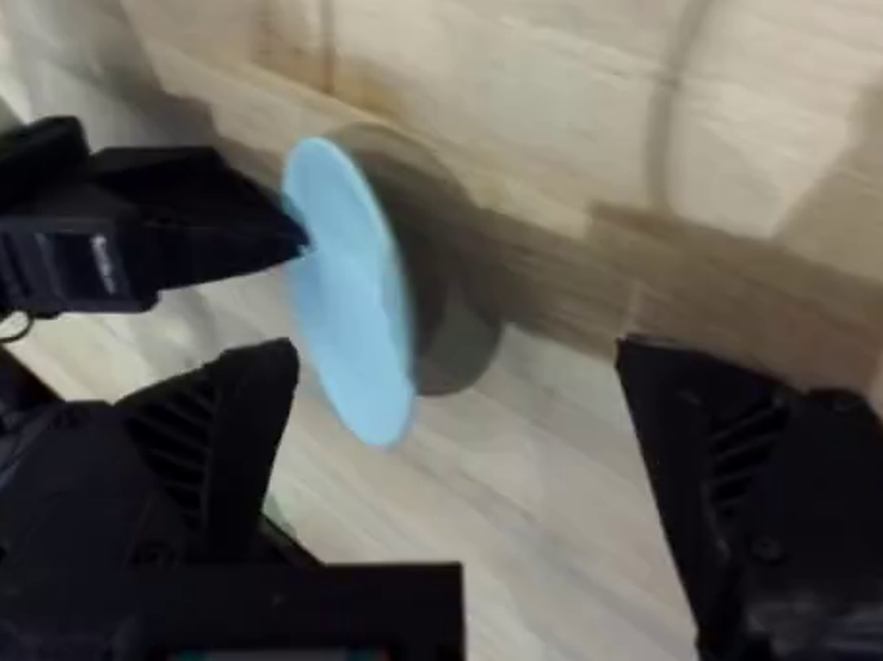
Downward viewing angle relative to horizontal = 42 degrees
